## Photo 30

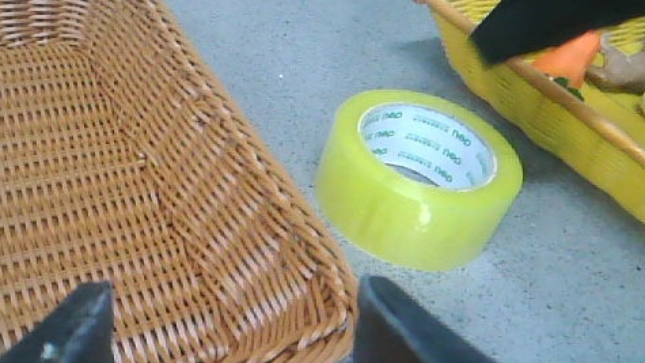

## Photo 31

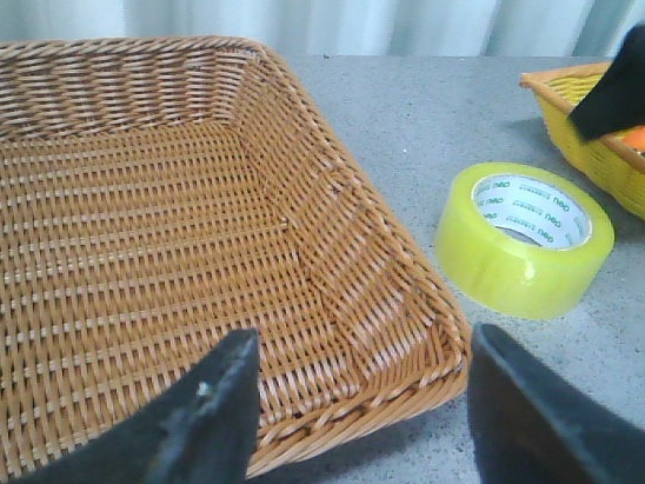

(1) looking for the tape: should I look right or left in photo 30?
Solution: right
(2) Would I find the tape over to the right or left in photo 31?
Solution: right
